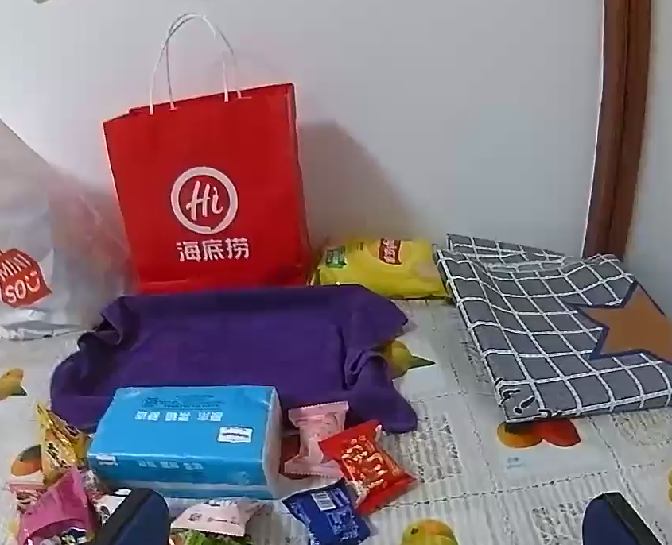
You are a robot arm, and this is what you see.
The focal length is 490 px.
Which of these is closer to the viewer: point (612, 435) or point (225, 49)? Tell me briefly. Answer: It looks like point (612, 435) is nearer.
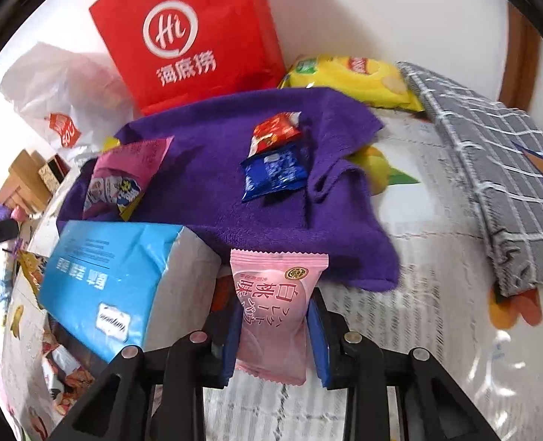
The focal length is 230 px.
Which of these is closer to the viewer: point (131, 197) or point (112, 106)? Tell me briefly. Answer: It looks like point (131, 197) is nearer.
